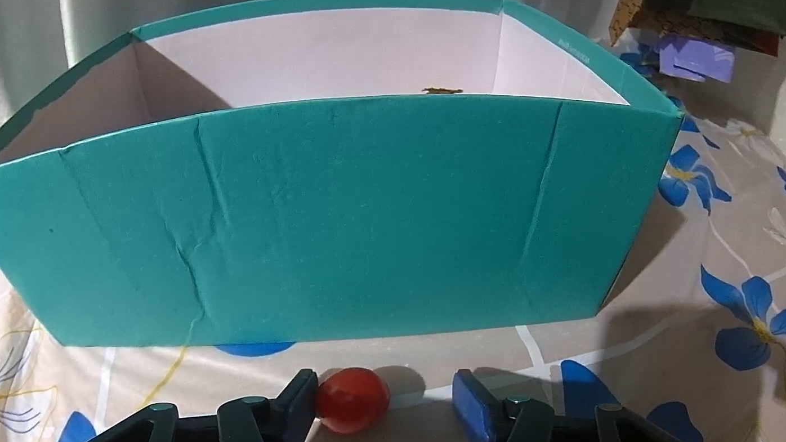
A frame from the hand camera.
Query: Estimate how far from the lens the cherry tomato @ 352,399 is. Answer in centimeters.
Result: 13.8
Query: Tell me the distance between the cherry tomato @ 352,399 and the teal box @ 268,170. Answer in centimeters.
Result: 7.8
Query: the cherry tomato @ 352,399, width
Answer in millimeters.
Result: 25
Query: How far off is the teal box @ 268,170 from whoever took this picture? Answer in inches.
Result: 4.5
